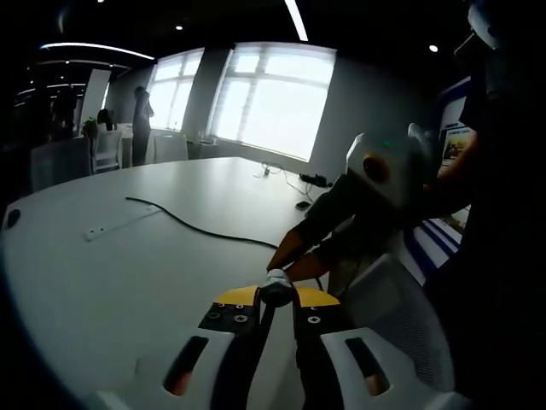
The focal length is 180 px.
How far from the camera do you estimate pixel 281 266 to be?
169 mm

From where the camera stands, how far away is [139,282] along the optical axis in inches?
10.21

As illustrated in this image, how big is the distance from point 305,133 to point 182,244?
2.25m

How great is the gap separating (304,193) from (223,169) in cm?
64.5

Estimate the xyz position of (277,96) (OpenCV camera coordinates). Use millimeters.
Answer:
(19, -1575, 2258)

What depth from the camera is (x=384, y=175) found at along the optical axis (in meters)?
0.13

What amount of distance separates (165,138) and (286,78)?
1.83 meters

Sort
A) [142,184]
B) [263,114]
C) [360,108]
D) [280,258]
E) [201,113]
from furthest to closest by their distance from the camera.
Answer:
[201,113], [263,114], [360,108], [142,184], [280,258]

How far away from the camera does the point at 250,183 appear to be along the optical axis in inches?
45.00

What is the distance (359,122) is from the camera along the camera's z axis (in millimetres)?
1903

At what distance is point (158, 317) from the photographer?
0.21m

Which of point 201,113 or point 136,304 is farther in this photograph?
point 201,113

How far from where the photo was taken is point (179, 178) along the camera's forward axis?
894mm

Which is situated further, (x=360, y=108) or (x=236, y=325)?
(x=360, y=108)

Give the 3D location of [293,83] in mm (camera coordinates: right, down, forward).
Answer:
(237, -1748, 2127)

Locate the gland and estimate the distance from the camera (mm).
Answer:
(277, 286), 107 mm

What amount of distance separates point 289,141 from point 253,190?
5.333 feet

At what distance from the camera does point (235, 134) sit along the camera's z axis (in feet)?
8.65
